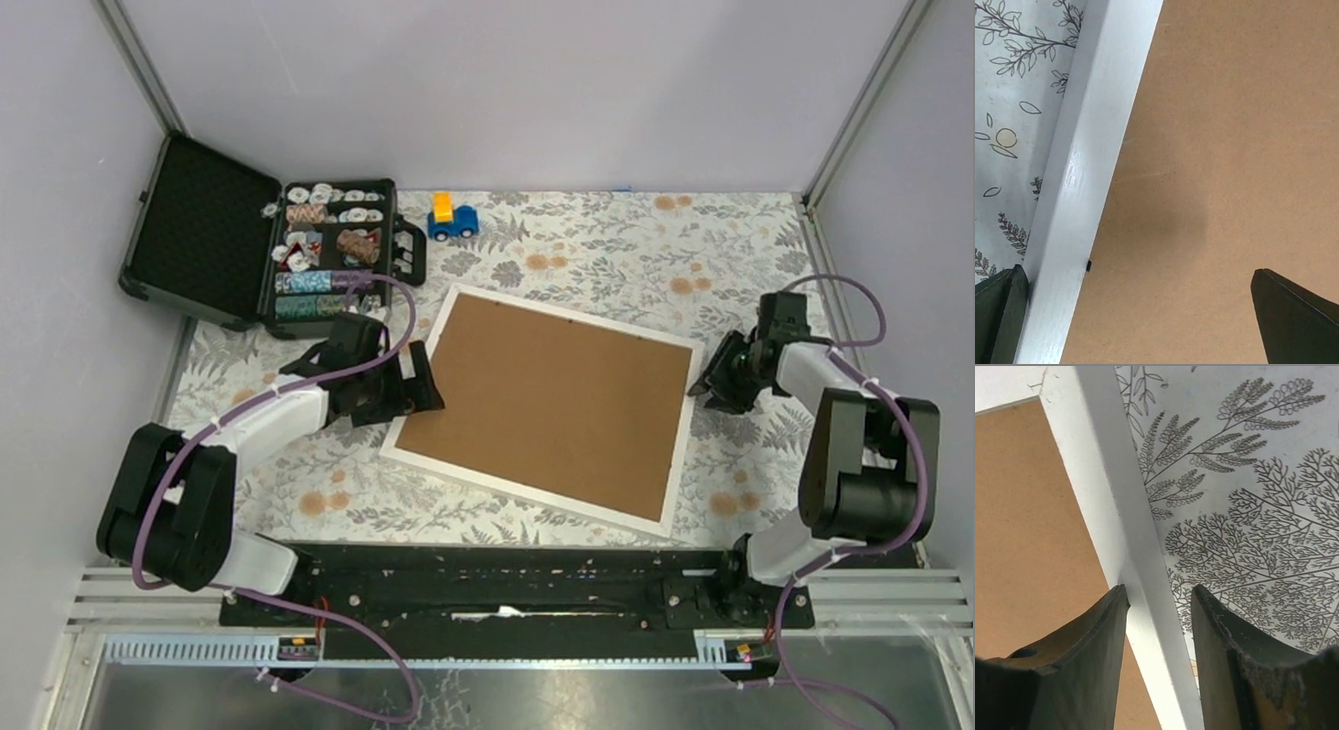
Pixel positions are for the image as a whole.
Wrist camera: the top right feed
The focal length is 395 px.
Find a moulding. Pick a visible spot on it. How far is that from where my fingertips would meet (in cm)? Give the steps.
Where the fingertips would meet: at (1139, 273), depth ≈ 14.9 cm
Moulding: at (1076, 184), depth ≈ 14.2 cm
Forward = object depth - fingertip depth = 14.2 - 14.9 = -0.7 cm
Right of the fingertips ≈ -2.3 cm
Down from the fingertips ≈ -3.3 cm
Distance = √(forward² + right² + down²) = √((-0.7)² + (-2.3)² + (-3.3)²) = 4.1 cm
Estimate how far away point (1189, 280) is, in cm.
18.8
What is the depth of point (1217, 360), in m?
0.216
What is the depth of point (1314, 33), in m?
0.162
